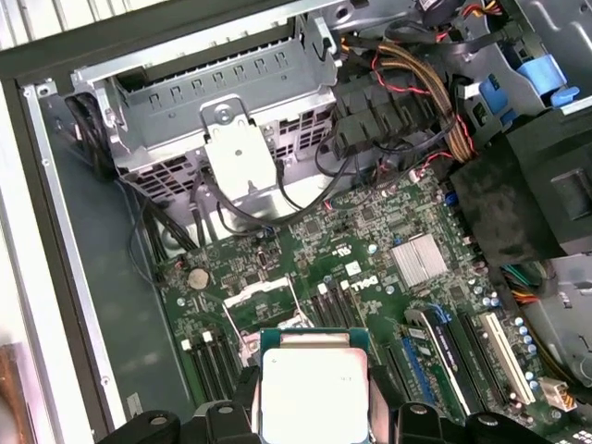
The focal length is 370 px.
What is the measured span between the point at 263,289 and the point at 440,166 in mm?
219

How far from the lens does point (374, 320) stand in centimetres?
36.0

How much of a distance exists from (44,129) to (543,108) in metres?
0.342

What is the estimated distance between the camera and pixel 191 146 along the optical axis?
12.12 inches

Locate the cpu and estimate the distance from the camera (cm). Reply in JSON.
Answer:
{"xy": [310, 399], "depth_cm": 14.6}

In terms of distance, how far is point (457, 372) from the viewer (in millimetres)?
287

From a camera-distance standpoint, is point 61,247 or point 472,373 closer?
point 61,247

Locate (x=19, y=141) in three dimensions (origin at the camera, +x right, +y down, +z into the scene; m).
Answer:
(-0.176, -0.055, 0.232)

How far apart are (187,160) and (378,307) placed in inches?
9.01

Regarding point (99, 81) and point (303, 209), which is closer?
point (99, 81)

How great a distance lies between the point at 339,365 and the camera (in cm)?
14.7

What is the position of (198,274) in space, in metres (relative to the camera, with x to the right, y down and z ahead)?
(-0.094, 0.046, 0.359)

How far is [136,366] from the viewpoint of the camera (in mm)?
260

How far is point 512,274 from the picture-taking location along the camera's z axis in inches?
13.35

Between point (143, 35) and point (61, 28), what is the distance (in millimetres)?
295

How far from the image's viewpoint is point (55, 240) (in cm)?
21.8

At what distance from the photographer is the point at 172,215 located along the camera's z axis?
15.61 inches

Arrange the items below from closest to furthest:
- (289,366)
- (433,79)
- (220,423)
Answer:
(220,423) → (289,366) → (433,79)
